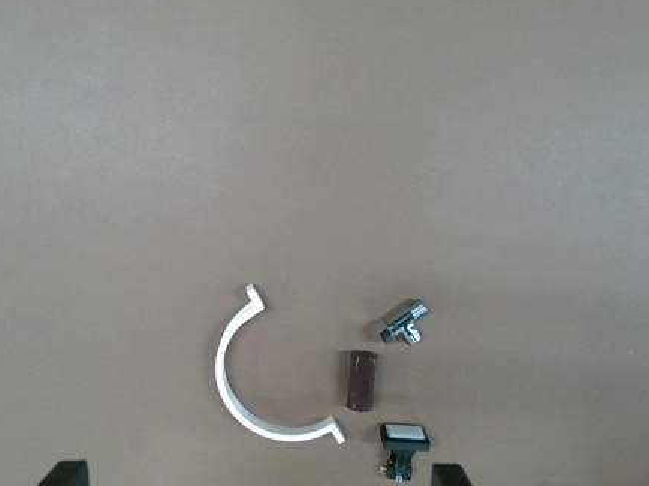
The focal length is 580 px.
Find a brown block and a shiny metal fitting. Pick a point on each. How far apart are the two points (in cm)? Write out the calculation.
Brown block: pixel (364, 377), depth ~ 62.3 cm
Shiny metal fitting: pixel (408, 322), depth ~ 62.2 cm
Difference across the image ~ 7.6 cm
Depth difference = 62.3 - 62.2 = 0.1 cm
Straight-line distance = sqrt(difference across the image**2 + depth difference**2) = sqrt(7.6**2 + 0.1**2) = 7.6 cm
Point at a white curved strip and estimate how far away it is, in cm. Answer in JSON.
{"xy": [240, 413], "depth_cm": 62.7}
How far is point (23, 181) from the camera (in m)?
0.603
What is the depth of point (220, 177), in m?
0.609
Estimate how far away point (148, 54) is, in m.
0.588
